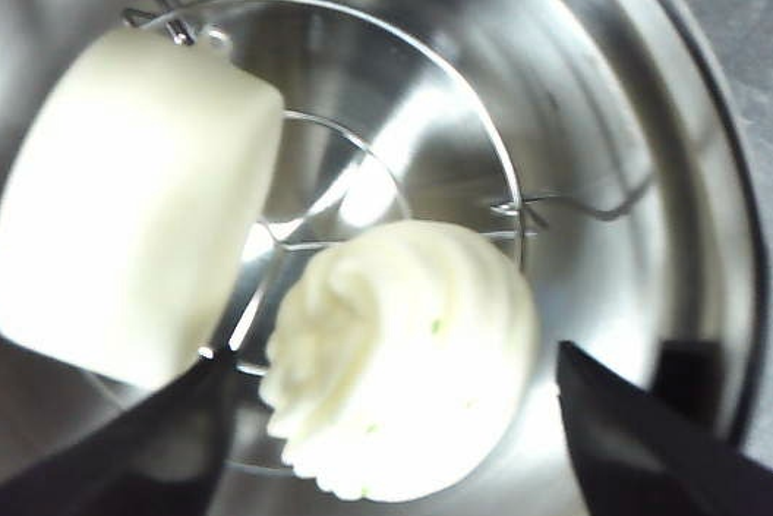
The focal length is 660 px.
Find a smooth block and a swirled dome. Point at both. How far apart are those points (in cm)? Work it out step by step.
Smooth block: pixel (129, 219), depth ≈ 10.2 cm
Swirled dome: pixel (400, 356), depth ≈ 11.5 cm
Difference in the image plane ≈ 4.8 cm
Depth difference = 11.5 - 10.2 = 1.3 cm
Straight-line distance = sqrt(difference in the image plane^2 + depth difference^2) = sqrt(4.8^2 + 1.3^2) = 5.0 cm
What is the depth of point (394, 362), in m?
0.115
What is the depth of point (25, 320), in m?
0.103
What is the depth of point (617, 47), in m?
0.179
